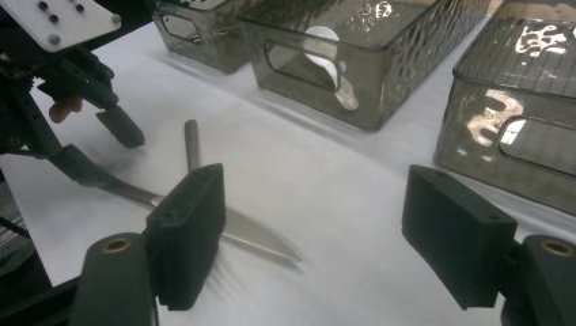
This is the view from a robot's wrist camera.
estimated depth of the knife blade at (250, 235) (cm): 20.6
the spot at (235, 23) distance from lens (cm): 32.9
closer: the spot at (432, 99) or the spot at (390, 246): spot at (390, 246)
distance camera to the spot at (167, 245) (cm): 6.5
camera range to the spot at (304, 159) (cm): 24.7
